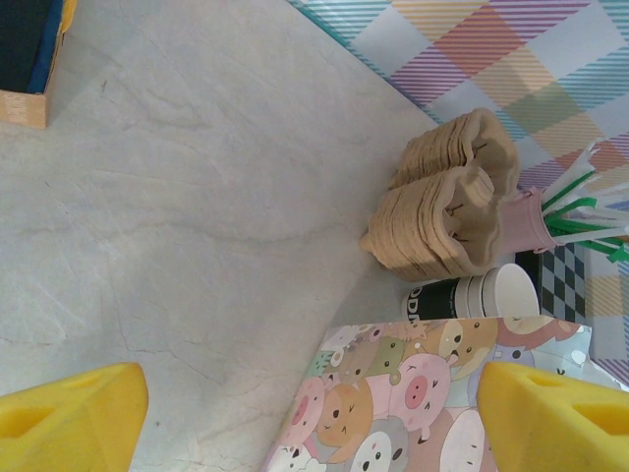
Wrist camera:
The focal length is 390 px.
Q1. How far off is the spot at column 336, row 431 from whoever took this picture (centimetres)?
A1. about 31.7 centimetres

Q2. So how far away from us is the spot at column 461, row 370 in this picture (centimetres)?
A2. about 26.9 centimetres

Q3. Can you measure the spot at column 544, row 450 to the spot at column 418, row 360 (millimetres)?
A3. about 247 millimetres

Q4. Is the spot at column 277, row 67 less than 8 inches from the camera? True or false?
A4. false

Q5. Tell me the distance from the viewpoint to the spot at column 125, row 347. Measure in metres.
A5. about 0.325 metres

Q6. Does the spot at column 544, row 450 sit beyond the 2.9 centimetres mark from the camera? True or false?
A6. true

